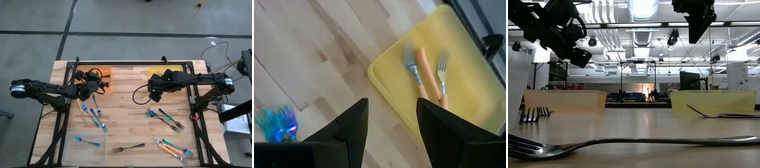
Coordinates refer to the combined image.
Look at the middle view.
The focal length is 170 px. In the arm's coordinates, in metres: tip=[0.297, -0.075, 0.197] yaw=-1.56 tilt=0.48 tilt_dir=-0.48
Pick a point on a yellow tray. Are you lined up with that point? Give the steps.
Yellow tray: at (460, 84)
Where the gripper would land: (359, 94)
Offset right in the image ≈ 0.225 m
Offset up in the image ≈ 0.022 m
Image right, in the arm's axes = (cos(yaw), sin(yaw)) = (cos(-1.56), sin(-1.56)) = (0.011, -1.000)
Image up, in the arm's axes = (-sin(yaw), cos(yaw)) = (1.000, 0.011)
Move = offset right * image right + offset up * image up = 0.225 * (0.011, -1.000) + 0.022 * (1.000, 0.011) = (0.024, -0.225) m
Target = tip + move = (0.297, -0.075) + (0.024, -0.225) = (0.321, -0.300) m
Distance to move = sqrt(0.024^2 + (-0.225)^2) = 0.226 m
Lined up (within 0.02 m)? 0.226 >= 0.02, so no
